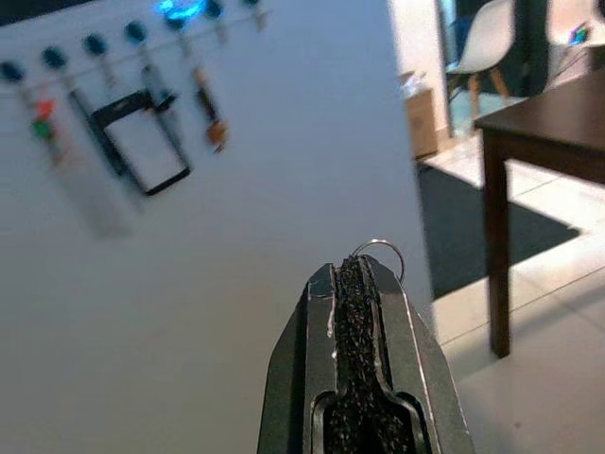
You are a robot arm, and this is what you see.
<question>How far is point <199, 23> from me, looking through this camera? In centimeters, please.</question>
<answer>33.7</answer>
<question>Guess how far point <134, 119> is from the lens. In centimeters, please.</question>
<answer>35.4</answer>
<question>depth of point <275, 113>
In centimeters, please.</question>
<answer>38.1</answer>
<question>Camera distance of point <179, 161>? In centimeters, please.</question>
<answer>37.6</answer>
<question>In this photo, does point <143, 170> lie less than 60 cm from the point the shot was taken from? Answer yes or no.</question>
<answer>yes</answer>
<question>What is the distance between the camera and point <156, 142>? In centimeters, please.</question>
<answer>36.6</answer>
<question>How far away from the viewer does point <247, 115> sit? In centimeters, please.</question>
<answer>37.4</answer>
